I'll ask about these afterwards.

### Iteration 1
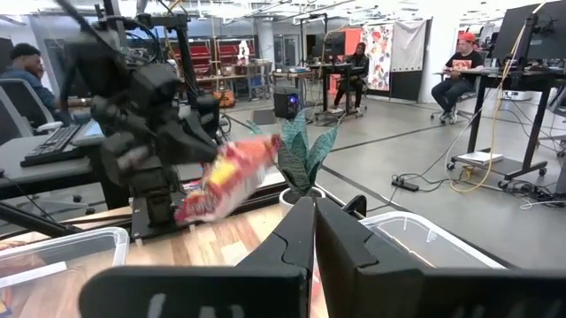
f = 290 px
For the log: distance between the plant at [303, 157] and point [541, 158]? approx. 368.1 centimetres
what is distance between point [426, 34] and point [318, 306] approx. 639.8 centimetres
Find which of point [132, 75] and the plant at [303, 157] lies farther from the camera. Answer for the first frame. the plant at [303, 157]

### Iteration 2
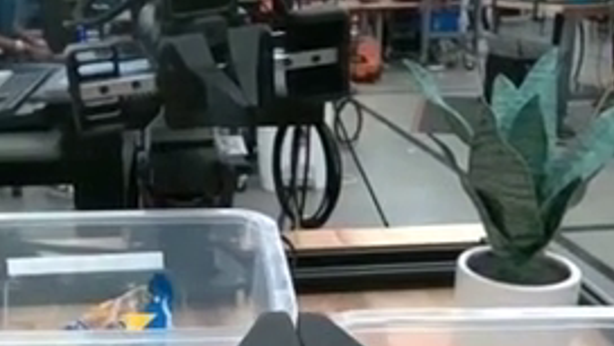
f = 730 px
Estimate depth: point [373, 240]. approx. 85.8 centimetres

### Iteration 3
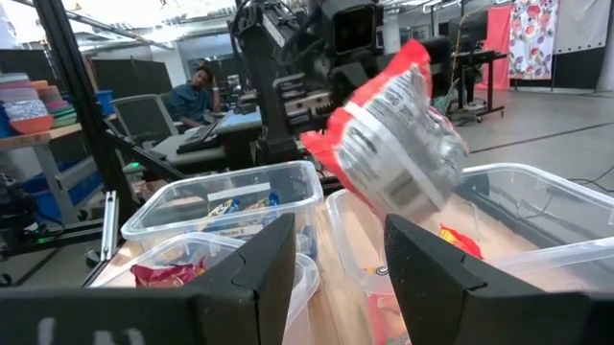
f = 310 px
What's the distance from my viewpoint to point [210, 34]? approx. 480.9 centimetres
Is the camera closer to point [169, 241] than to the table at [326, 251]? yep
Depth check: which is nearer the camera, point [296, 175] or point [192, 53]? point [296, 175]
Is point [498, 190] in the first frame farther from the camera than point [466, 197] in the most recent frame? yep
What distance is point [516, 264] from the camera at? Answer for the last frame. approx. 21.9 centimetres

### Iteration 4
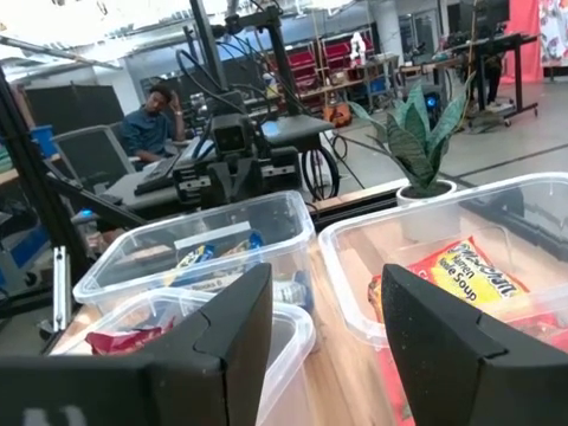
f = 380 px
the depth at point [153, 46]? approx. 480.8 centimetres
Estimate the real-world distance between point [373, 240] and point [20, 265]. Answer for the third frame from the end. approx. 46.0 centimetres
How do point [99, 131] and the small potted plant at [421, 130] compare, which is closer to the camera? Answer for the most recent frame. the small potted plant at [421, 130]
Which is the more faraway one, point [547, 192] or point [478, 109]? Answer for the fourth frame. point [478, 109]
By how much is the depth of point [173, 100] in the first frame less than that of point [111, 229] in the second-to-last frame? 25.4 centimetres
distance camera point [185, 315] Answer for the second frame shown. approx. 51.6 centimetres
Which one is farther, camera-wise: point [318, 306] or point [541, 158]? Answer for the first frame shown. point [541, 158]
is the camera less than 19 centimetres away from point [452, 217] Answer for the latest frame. nope
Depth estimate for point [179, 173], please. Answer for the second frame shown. approx. 66.9 centimetres
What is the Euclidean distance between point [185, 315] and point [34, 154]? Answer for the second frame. approx. 61.4 centimetres
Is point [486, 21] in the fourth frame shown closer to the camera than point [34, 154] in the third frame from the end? nope
